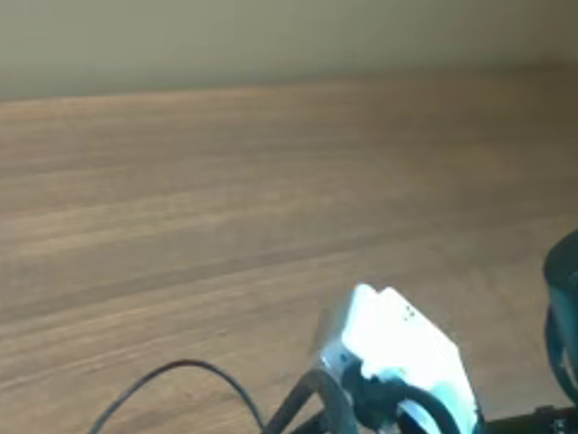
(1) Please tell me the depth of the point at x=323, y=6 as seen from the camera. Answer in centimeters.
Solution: 76.8 centimeters
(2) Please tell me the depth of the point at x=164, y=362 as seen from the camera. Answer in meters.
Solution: 0.510 meters
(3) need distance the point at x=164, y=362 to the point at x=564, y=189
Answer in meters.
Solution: 0.476 meters
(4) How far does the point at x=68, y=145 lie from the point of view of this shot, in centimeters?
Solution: 64.1 centimeters
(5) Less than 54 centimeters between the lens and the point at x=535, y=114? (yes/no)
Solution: No
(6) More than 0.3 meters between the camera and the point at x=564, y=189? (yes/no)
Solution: Yes
